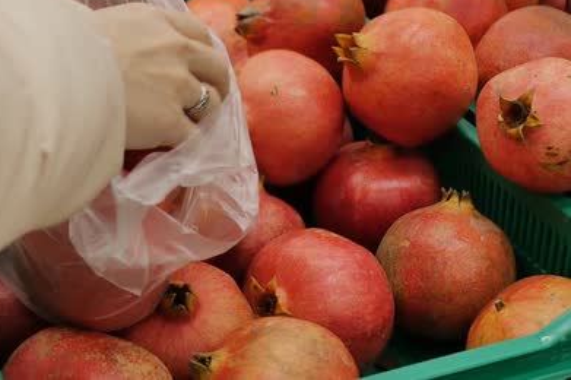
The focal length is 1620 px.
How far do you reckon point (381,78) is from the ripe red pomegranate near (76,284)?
27.3 cm.
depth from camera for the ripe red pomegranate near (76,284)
92.8 cm.
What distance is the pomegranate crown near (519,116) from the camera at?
100.2 cm.
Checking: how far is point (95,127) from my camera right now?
72.9 cm.
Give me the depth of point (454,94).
106.6 cm.
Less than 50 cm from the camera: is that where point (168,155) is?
Nope.
